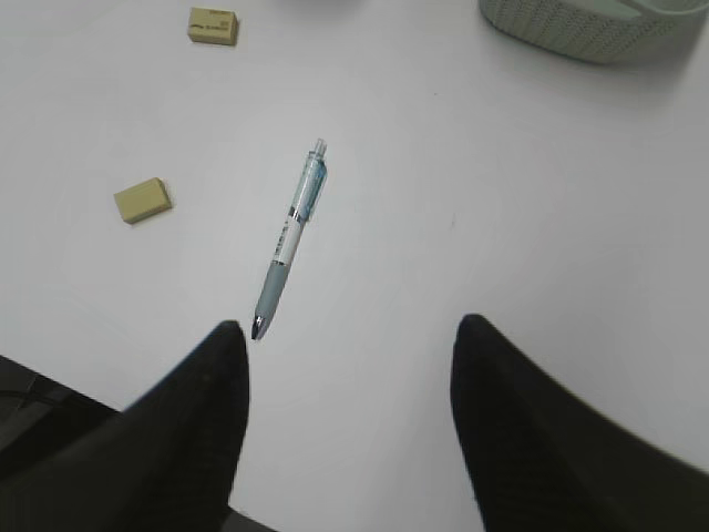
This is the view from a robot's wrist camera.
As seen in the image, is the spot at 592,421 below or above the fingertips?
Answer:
In the image, the spot at 592,421 is below the fingertips.
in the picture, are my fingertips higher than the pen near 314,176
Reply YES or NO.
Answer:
NO.
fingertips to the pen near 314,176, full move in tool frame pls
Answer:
The hand-frame displacement from the fingertips to the pen near 314,176 is 0.8 in to the left, 1.6 in down and 10.5 in forward.
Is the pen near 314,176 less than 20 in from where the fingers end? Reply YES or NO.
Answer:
YES
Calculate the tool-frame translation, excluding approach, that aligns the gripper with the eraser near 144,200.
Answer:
Shift 5.4 in to the left and 2.1 in down.
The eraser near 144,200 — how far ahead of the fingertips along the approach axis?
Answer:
Approximately 10.2 in.
